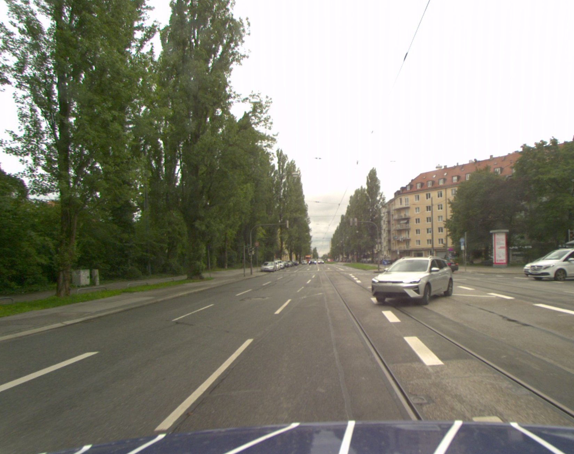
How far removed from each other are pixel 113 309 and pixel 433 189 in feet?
240

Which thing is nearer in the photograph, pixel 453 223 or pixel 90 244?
pixel 90 244

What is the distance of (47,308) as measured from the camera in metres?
13.9

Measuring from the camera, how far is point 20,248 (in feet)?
66.4

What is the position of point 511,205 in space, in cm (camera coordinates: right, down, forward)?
(2648, -272, 3311)

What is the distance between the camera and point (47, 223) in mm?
25964

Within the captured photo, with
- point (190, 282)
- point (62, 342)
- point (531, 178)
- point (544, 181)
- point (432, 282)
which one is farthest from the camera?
point (531, 178)

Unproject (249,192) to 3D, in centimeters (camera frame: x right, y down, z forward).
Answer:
(-457, -471, 4740)

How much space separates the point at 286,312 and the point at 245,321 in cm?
143

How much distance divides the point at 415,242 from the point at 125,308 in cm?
7238

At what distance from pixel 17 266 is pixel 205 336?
58.0ft

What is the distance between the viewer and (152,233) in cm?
3321

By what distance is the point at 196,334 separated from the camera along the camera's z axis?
7.78 m

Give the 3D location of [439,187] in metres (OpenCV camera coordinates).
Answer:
(36.27, -9.60, 70.32)

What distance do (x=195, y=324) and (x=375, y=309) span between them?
5140 millimetres

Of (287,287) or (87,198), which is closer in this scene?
(87,198)

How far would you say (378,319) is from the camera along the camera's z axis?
7809 mm

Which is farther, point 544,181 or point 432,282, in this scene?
point 544,181

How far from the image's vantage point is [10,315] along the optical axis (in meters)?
12.6

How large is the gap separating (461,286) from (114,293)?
18.1 meters

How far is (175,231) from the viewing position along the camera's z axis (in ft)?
112

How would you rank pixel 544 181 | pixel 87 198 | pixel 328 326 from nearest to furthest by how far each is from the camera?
pixel 328 326 → pixel 87 198 → pixel 544 181

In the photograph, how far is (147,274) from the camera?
32159mm
